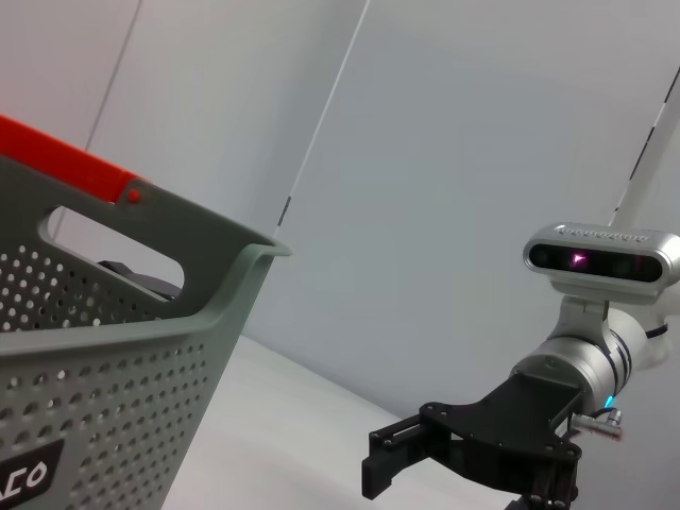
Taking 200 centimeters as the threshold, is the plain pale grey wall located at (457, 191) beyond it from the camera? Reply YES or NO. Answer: NO
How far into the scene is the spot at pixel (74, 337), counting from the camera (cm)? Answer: 20.2 centimeters
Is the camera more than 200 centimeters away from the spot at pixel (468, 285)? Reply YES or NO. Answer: NO
